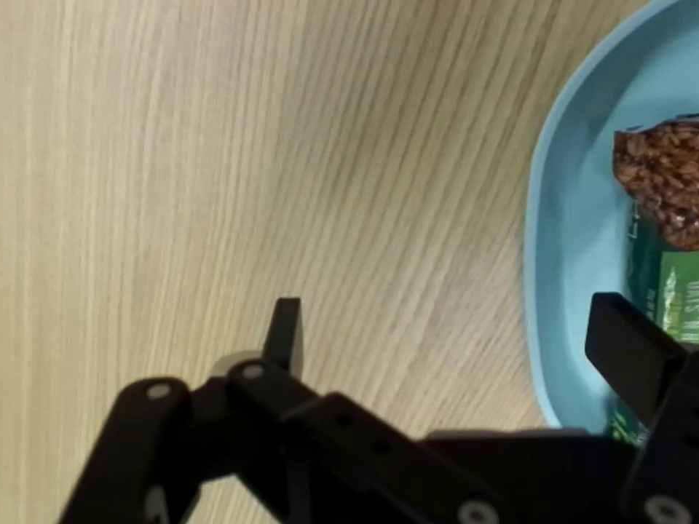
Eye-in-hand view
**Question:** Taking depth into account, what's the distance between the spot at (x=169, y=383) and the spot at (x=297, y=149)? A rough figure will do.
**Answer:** ~125 mm

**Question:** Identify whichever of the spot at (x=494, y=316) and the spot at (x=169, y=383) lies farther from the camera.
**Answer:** the spot at (x=494, y=316)

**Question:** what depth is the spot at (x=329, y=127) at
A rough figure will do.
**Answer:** ~206 mm

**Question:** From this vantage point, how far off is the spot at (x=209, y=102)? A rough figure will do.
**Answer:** ~213 mm

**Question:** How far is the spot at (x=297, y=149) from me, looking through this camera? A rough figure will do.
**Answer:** ~212 mm

